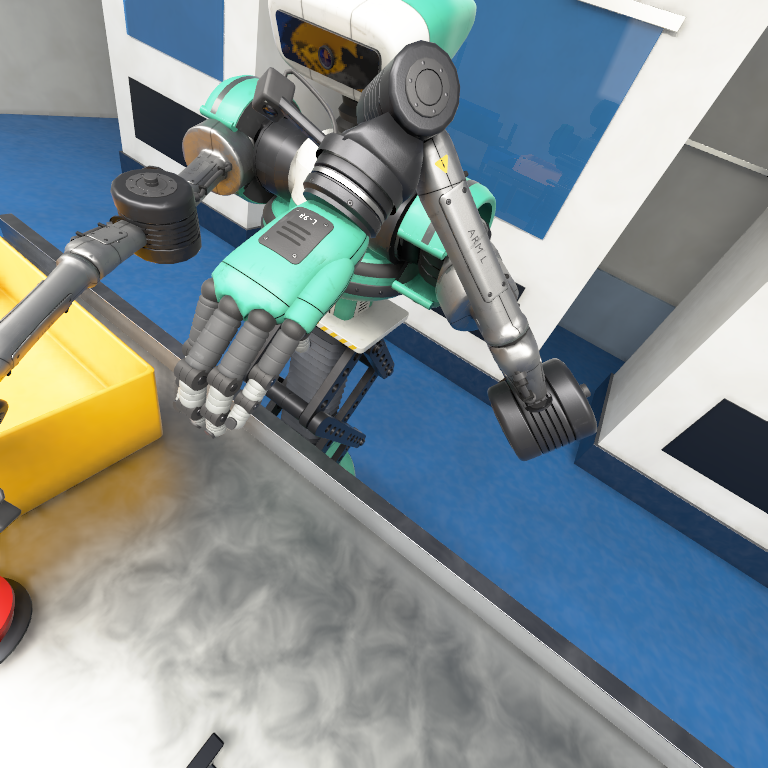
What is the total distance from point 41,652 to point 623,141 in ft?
6.832

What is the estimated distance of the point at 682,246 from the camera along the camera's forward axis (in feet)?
9.250

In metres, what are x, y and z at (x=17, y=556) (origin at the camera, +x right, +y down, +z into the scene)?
(-0.445, 0.210, 0.474)

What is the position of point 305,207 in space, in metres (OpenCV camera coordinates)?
(-0.053, -0.118, 0.261)

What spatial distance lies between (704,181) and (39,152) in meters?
4.856

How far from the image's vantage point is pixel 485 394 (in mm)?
2330

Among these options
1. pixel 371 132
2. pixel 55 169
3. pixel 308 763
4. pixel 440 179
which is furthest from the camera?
pixel 55 169

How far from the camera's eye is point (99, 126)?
12.277 feet

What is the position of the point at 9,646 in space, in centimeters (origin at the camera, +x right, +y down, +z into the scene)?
(-39.5, 27.7, 41.2)

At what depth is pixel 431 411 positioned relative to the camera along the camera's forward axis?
2.170m

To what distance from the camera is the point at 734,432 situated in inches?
67.48

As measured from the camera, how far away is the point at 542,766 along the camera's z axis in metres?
0.473

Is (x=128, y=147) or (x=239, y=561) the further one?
(x=128, y=147)

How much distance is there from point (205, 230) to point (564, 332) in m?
3.015

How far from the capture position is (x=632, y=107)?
4.747 feet

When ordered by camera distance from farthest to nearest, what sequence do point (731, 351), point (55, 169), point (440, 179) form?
1. point (55, 169)
2. point (731, 351)
3. point (440, 179)

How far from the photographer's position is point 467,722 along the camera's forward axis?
48.3 cm

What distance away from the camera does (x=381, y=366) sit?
97.1 centimetres

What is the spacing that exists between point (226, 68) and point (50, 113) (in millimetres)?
2656

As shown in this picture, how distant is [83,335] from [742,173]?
11.748 feet

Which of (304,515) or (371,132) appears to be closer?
(371,132)

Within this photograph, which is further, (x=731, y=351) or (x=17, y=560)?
(x=731, y=351)

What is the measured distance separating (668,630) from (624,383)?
1.278 meters
